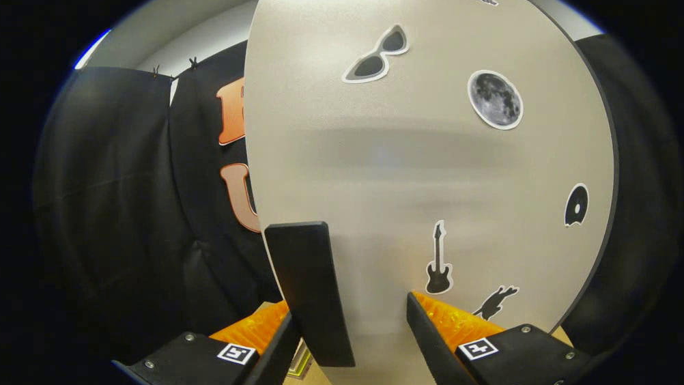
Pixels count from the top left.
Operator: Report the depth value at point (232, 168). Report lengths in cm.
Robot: Approx. 69 cm
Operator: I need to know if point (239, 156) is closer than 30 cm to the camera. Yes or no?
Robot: No
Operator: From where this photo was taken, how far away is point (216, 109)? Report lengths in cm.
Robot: Approx. 68 cm
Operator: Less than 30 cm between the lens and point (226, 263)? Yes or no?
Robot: No
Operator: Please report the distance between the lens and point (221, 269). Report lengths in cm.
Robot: Approx. 71 cm
